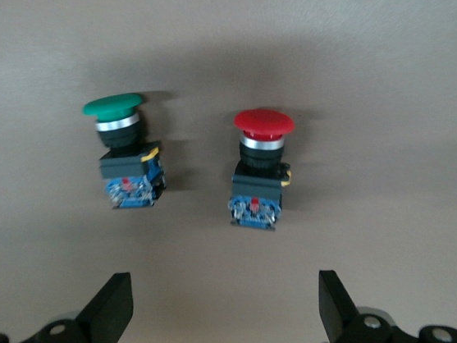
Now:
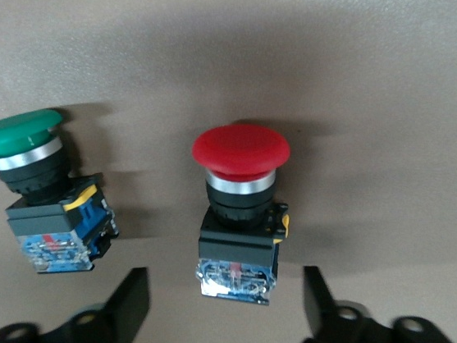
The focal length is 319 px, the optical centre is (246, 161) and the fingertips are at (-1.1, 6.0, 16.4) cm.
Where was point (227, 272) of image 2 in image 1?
[249, 205]
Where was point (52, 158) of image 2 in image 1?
[134, 126]
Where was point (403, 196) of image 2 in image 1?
[369, 162]
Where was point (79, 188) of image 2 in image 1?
[148, 148]
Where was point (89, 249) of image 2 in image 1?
[152, 191]
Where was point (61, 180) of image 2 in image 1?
[136, 143]
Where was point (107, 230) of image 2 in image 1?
[160, 182]
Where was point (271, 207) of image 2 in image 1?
[279, 165]
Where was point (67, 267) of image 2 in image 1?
[135, 204]
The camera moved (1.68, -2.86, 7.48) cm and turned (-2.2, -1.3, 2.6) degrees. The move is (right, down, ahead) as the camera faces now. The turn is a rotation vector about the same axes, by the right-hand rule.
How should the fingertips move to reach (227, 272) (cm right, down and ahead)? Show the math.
Same point in image 1: (249, 205)
Lens distortion: small
Without the rotation = (249, 205) rotated by (2.2, 1.3, -2.6) degrees = (258, 192)
Disparity in y = 192 - 272 = -80 px
Pixels from centre = 192 - 161 = 31 px
Depth = (focal length × move down - pixels from centre × move ahead) / disparity = (319 × (-2.86) - 31 × 7.48) / (-80) = (-912.34 - 231.88) / (-80) = -1144.22 / (-80) = 14.3 cm
Right of the camera = (x - centre x) × depth / focal length = (227 - 246) × 14.3 / 319 = -0.9 cm
Down from the camera = (y - centre y) × depth / focal length = (272 - 161) × 14.3 / 319 = 5.0 cm
Offset = (right, down, depth) - fingertips = (-0.9, 5.0, 14.3) - (-1.1, 6.0, 16.4) = (0.2, -1.0, -2.1) cm
If I closed now, would that point be between the fingertips? maybe
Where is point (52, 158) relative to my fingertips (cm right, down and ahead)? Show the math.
Same point in image 1: (134, 126)
Lens distortion: small
Without the rotation = (134, 126) rotated by (2.2, 1.3, -2.6) degrees = (140, 119)
Disparity in x = 140 - 52 = 88 px
Pixels from centre = 140 - 246 = -106 px
Depth = (focal length × move right - pixels from centre × move ahead) / disparity = (319 × 1.68 - (-106) × 7.48) / 88 = (535.92 - (-792.88)) / 88 = 1328.8 / 88 = 15.1 cm
Right of the camera = (x - centre x) × depth / focal length = (52 - 246) × 15.1 / 319 = -9.2 cm
Down from the camera = (y - centre y) × depth / focal length = (158 - 161) × 15.1 / 319 = -0.1 cm
Offset = (right, down, depth) - fingertips = (-9.2, -0.1, 15.1) - (-1.1, 6.0, 16.4) = (-8.1, -6.1, -1.3) cm
If I closed now, would that point be between the fingertips? no
